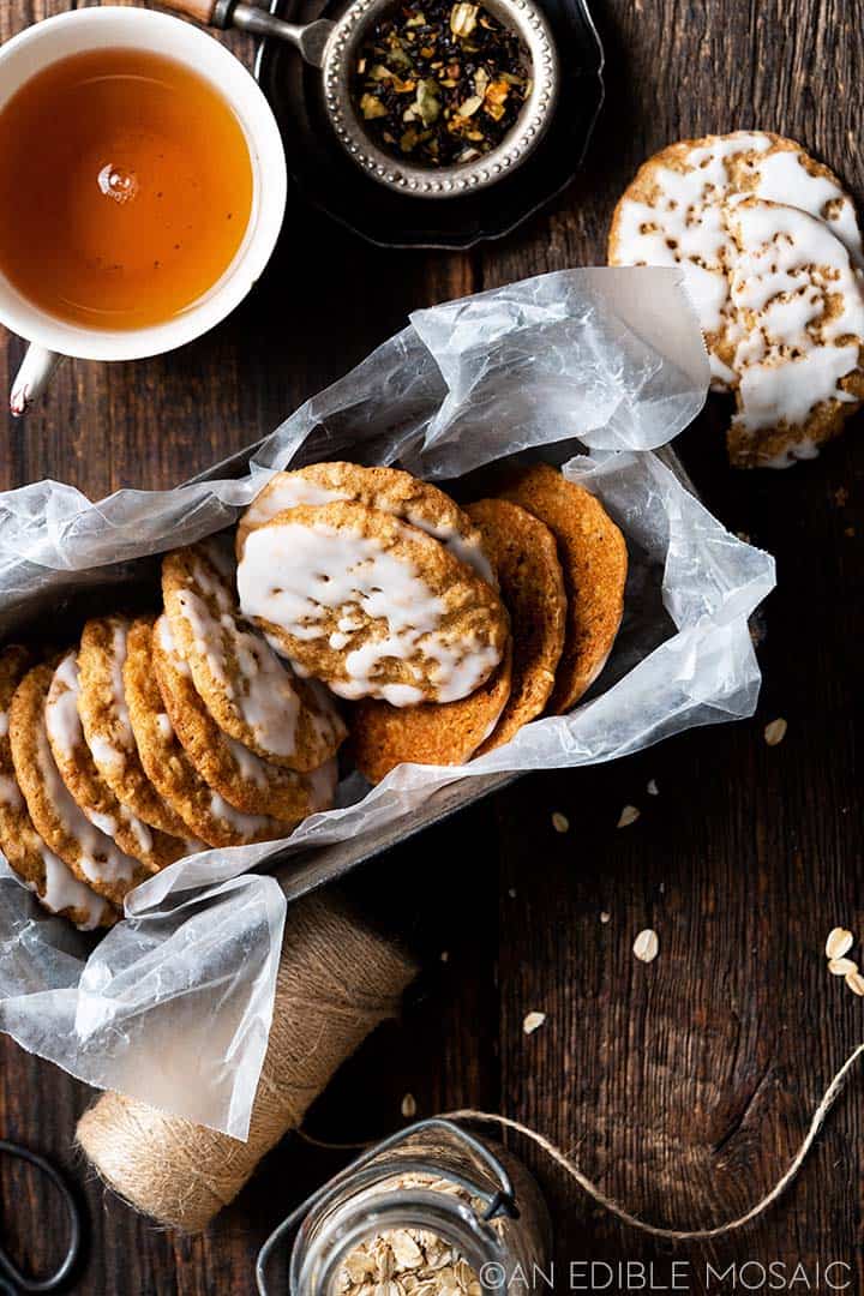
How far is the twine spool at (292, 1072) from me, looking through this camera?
57 centimeters.
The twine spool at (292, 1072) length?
10 centimeters.
